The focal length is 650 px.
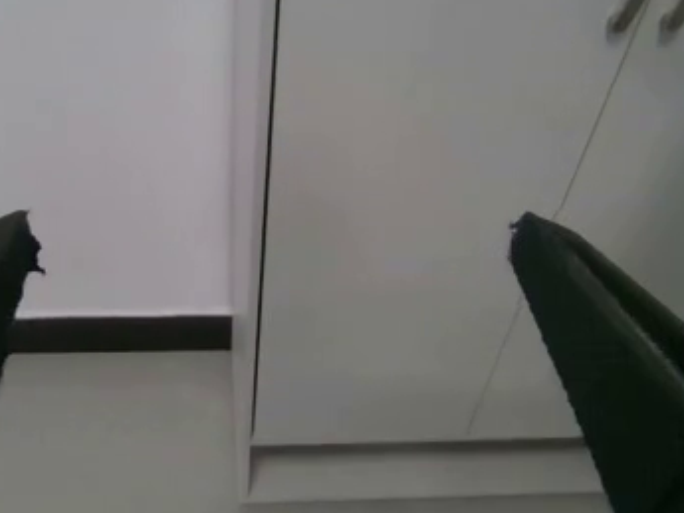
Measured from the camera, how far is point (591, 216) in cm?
49.8

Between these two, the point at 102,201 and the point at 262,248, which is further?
the point at 102,201

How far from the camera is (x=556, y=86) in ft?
1.390

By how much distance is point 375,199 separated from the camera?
0.448 meters

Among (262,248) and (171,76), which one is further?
(171,76)

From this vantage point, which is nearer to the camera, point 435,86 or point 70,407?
point 435,86

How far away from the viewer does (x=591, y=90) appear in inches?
16.96

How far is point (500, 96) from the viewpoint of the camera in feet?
1.372

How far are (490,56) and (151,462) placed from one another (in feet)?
1.826

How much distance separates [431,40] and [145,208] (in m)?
0.408

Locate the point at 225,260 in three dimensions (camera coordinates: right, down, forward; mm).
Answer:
(-140, 4, 749)

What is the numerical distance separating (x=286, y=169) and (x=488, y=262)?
182 mm

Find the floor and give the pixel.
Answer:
(88, 468)

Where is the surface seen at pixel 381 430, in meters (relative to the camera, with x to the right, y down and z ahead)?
(0.035, 0.168, 0.637)

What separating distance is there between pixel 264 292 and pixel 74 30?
1.013ft

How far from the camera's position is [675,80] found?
0.441m

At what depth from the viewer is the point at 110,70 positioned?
58.4cm

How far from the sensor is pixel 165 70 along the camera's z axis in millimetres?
595
